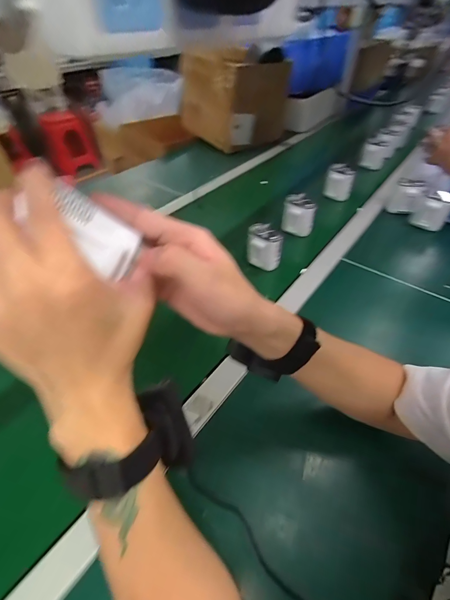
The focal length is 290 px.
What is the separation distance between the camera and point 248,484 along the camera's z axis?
36.8cm

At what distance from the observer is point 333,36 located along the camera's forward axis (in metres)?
0.99

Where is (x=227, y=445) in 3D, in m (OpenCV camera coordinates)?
(0.004, 0.200, 0.395)

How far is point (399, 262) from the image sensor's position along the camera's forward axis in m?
0.72

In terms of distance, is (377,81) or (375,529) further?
(377,81)

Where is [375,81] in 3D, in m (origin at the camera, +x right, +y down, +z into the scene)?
(0.890, -1.286, 1.697)

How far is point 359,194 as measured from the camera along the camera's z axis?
106.4 cm

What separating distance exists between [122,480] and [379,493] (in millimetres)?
325

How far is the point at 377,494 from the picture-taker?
1.137ft

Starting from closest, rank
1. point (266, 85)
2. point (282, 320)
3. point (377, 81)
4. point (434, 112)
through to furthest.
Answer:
point (282, 320)
point (266, 85)
point (434, 112)
point (377, 81)

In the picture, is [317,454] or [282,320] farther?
[317,454]

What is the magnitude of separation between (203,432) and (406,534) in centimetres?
25.4

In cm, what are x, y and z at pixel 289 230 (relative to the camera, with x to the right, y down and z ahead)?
(15.9, -17.1, 71.2)

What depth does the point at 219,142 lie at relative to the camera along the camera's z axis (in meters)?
1.15

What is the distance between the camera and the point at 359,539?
321 millimetres

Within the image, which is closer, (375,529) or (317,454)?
(375,529)

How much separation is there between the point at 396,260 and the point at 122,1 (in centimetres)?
76.7

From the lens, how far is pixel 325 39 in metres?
1.01

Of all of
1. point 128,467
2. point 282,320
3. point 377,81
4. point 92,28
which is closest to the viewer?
point 92,28

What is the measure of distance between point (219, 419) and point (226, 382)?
52mm

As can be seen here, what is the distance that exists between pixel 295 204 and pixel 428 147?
0.44m

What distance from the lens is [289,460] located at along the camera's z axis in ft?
1.26

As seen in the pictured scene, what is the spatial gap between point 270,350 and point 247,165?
3.004 feet
